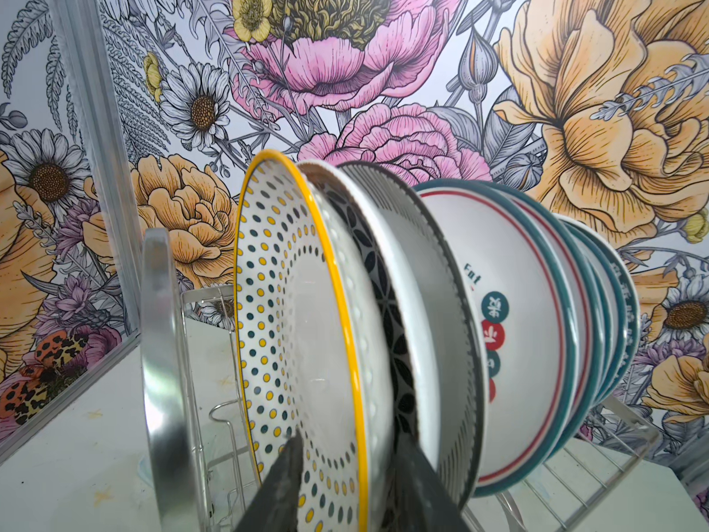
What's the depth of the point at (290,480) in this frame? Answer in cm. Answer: 7.0 cm.
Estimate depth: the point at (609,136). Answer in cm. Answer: 41.3 cm.
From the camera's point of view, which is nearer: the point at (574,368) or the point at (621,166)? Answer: The point at (574,368).
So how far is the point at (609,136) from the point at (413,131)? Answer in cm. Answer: 25.7 cm.
